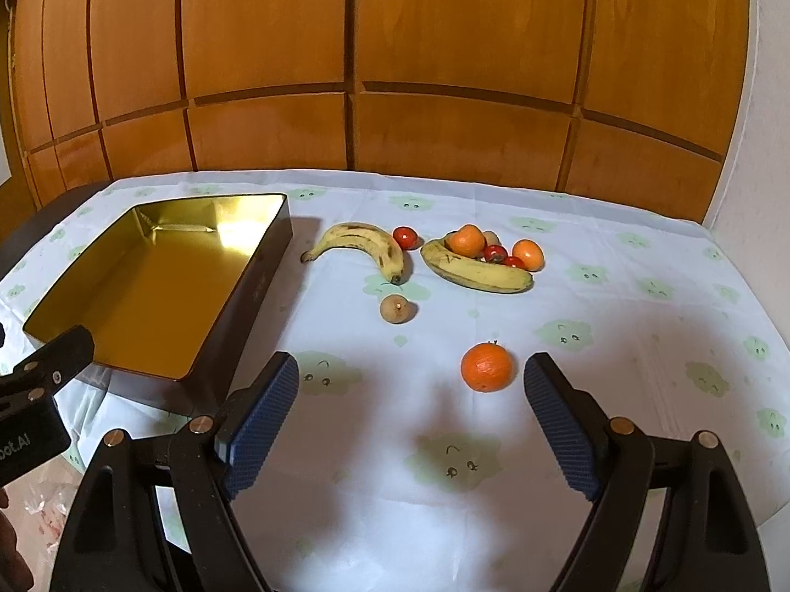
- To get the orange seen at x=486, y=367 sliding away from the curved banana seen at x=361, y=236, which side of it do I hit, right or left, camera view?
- Left
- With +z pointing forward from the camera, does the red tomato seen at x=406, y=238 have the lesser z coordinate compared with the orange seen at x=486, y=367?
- No
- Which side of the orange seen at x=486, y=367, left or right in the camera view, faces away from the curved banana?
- Right
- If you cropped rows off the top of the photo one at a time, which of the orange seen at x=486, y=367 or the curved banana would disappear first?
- The curved banana
